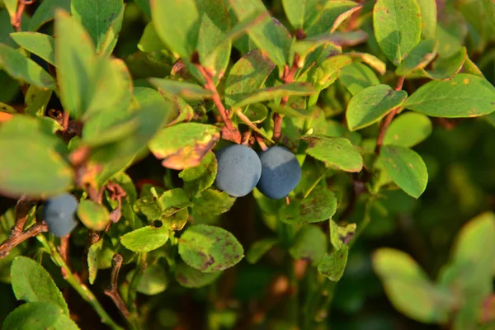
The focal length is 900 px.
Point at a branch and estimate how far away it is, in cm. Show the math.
Pixel: (285, 99)
Edge pixels: (275, 142), (296, 54)
Apparent size = sqrt((296 - 275)^2 + (142 - 54)^2) = 90 px
Physical size ≈ 1.7 cm
Distance from the camera = focal length * physical size / apparent size = 900 * 1.7 / 90 = 17.0 cm
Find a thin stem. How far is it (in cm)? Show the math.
Pixel: (115, 286)
Edge pixels: (114, 254), (131, 326)
Apparent size = sqrt((131 - 114)^2 + (326 - 254)^2) = 74 px
Physical size ≈ 1.4 cm
Distance from the camera = focal length * physical size / apparent size = 900 * 1.4 / 74 = 17.0 cm
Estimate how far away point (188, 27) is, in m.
0.147
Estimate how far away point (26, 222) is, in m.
0.173
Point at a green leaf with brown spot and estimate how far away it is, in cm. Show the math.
Pixel: (277, 93)
Edge pixels: (232, 106), (312, 86)
Apparent size = sqrt((312 - 232)^2 + (106 - 86)^2) = 82 px
Physical size ≈ 1.3 cm
Distance from the camera = focal length * physical size / apparent size = 900 * 1.3 / 82 = 14.3 cm
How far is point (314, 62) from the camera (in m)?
0.163
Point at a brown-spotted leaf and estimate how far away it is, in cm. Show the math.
Pixel: (184, 144)
Edge pixels: (153, 153), (219, 134)
Apparent size = sqrt((219 - 153)^2 + (153 - 134)^2) = 69 px
Physical size ≈ 1.2 cm
Distance from the camera = focal length * physical size / apparent size = 900 * 1.2 / 69 = 15.7 cm
